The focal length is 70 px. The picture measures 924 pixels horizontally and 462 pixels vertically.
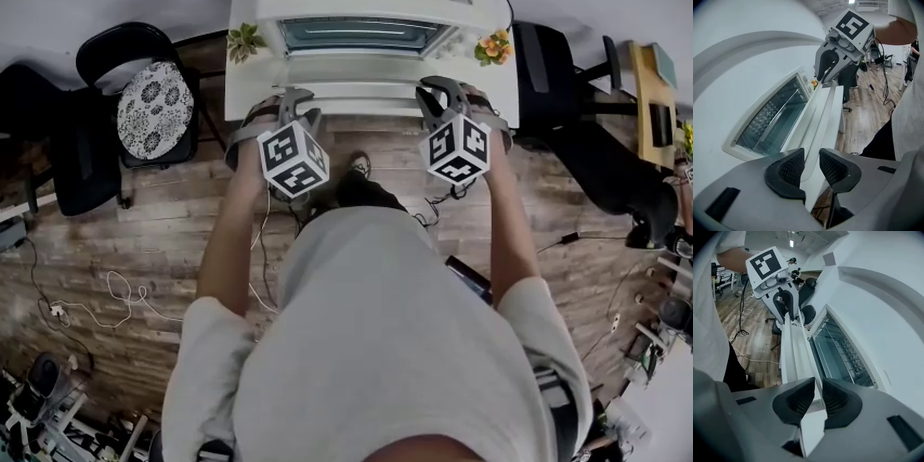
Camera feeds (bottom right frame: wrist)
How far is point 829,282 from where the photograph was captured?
29.13 inches

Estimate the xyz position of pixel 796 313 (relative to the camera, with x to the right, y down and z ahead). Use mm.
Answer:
(-40, -105, 206)

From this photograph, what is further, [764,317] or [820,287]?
[764,317]

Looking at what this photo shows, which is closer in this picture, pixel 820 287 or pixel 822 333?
pixel 822 333

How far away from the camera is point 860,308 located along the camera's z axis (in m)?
0.48

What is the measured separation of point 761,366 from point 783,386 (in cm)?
108.9

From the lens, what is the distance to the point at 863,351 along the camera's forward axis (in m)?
0.13

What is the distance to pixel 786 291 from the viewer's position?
0.503 feet

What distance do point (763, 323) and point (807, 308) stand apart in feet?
3.48

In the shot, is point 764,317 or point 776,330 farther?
point 764,317

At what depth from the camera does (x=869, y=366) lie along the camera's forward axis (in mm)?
113

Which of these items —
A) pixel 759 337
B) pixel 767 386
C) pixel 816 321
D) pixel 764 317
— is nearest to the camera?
pixel 816 321

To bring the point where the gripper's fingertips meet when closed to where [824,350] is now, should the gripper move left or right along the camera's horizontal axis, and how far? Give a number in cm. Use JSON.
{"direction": "right", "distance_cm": 7.6}

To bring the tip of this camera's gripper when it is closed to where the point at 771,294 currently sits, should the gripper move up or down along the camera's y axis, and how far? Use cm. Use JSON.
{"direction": "up", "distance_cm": 17.8}

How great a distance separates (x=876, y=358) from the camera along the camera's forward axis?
0.36 metres

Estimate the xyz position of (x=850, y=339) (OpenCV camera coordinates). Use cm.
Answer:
(11.5, -2.0, 16.4)

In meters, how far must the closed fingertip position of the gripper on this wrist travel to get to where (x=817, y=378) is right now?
0.01

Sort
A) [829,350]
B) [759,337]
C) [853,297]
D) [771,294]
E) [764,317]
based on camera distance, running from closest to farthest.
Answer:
[771,294], [829,350], [853,297], [759,337], [764,317]

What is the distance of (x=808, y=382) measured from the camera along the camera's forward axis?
3.61 inches

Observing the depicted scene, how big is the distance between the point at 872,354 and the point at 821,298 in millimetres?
983

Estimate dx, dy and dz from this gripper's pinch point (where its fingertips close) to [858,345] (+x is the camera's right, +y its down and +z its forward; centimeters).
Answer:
(11.5, -5.3, 3.6)

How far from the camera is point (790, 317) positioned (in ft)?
0.69

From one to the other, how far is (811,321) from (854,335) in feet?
2.43

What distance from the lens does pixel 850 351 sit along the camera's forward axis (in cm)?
39.4

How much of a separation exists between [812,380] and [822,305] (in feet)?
3.19

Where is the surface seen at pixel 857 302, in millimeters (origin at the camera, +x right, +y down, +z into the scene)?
(474, -445, 506)

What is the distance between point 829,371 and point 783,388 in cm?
26.3
